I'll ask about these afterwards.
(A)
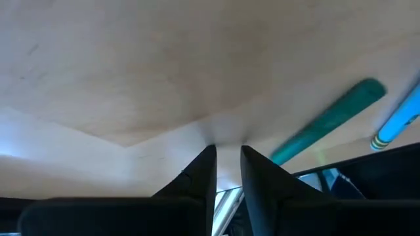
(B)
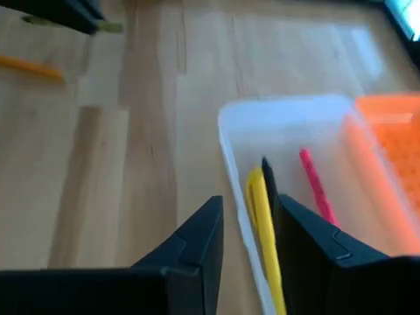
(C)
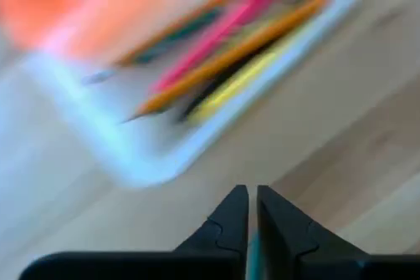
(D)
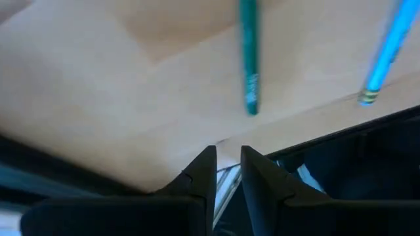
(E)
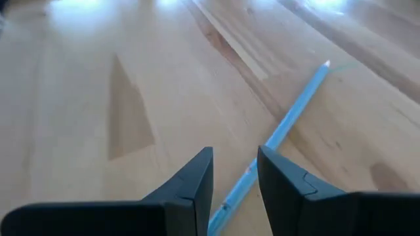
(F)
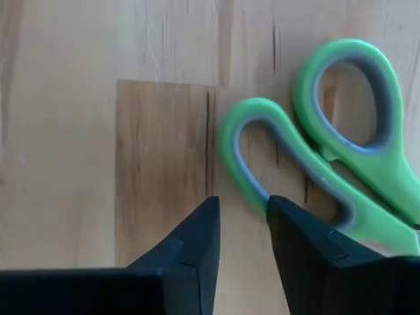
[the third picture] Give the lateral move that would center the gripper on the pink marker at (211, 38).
Left by 2.4 centimeters
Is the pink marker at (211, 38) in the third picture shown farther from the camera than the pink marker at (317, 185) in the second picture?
No
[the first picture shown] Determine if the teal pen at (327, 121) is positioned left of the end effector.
No
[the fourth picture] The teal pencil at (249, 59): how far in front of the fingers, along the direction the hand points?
1.7 centimeters
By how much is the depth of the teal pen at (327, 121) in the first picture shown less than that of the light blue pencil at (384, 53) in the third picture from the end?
2.6 centimeters
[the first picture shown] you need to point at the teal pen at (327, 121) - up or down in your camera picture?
Up
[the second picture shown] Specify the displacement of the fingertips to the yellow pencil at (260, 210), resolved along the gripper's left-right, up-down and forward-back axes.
Right by 2.2 centimeters, then down by 6.0 centimeters, then forward by 9.6 centimeters
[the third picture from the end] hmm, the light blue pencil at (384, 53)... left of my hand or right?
Right
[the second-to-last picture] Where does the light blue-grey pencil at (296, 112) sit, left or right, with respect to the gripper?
Right
